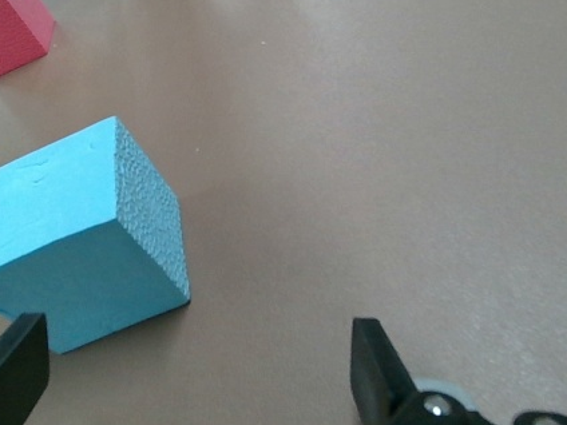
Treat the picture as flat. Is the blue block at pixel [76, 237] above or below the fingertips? above
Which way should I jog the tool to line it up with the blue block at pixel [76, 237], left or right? left
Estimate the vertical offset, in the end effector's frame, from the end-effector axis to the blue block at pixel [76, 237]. up 2.6 cm
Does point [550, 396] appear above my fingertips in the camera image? no
